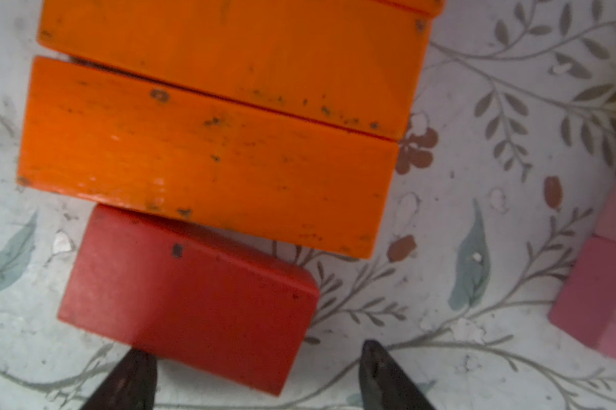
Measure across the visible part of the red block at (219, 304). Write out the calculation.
Real span ≈ 6.0 cm
Endpoints: (77, 256), (305, 334)
Span in the image = √((305 - 77)² + (334 - 256)²) = 241 px
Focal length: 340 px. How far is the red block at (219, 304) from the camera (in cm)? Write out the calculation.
Depth = focal length × real span / span in the image = 340 × 6.0 / 241 = 8.5 cm
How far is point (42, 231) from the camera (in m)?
0.095
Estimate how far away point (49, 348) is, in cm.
9.9
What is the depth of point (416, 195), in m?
0.101
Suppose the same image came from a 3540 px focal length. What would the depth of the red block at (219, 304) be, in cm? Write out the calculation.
Depth = focal length × real span / span in the image = 3540 × 6.0 / 241 = 88.1 cm
